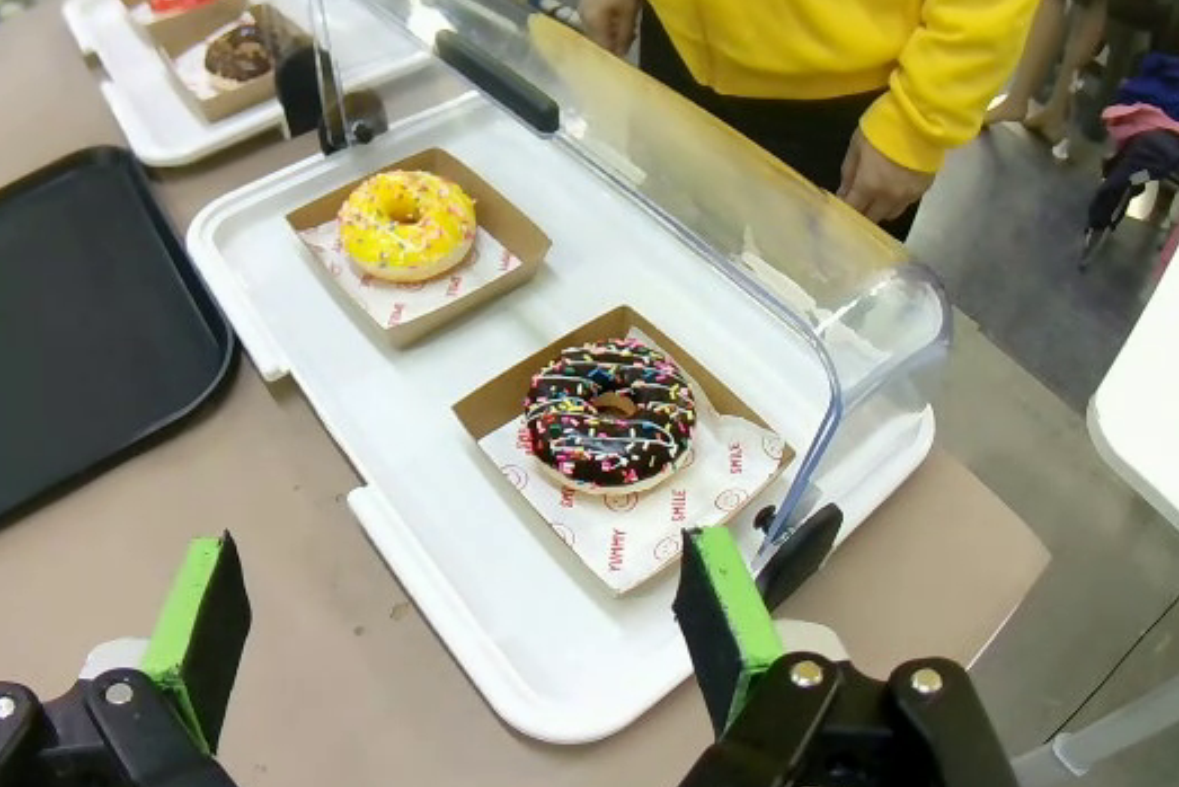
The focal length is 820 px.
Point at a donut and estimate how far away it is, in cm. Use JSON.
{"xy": [609, 411], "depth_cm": 45.0}
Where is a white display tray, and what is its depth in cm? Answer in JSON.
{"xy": [569, 659], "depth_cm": 37.2}
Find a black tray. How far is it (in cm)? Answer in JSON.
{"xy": [52, 330], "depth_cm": 55.6}
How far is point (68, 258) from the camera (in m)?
0.61
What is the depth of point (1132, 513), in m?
1.14
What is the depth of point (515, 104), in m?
0.37
